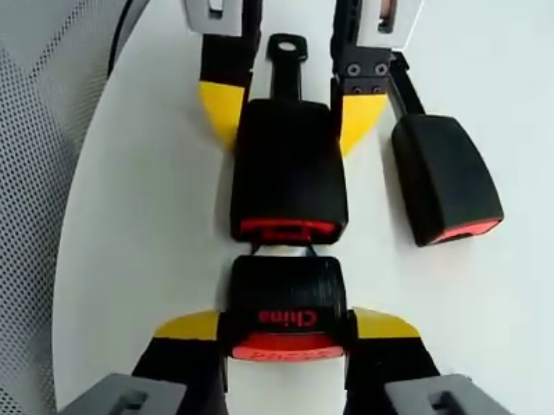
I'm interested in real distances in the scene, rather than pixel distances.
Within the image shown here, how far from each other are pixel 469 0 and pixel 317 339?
427mm

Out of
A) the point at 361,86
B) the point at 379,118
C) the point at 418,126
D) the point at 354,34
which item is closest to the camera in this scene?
the point at 354,34

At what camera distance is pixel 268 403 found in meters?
0.12

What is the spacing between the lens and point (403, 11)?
91 mm

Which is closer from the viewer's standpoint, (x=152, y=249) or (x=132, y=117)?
(x=152, y=249)

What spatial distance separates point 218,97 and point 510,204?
204 mm

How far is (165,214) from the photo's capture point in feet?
0.47

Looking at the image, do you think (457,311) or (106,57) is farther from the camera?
(106,57)

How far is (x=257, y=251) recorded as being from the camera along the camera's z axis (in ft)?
0.46

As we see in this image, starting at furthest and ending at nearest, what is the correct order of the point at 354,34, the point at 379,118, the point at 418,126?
the point at 379,118 → the point at 418,126 → the point at 354,34

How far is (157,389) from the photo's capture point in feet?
0.19

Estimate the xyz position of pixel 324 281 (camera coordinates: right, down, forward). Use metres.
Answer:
(0.020, 0.032, 0.122)

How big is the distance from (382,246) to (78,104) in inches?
8.59

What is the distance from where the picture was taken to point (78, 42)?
0.522ft

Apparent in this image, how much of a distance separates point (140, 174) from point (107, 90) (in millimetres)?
79

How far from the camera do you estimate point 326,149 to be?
0.444ft

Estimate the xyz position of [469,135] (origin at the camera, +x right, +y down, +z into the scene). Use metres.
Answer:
(0.142, -0.051, 0.177)

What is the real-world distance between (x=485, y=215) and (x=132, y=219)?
0.605ft

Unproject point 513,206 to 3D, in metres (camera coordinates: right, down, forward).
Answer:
(0.171, 0.002, 0.162)

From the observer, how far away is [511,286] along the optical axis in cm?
14.2

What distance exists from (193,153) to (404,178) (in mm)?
119

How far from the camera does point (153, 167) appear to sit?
0.15 m

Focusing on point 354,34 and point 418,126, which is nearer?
point 354,34
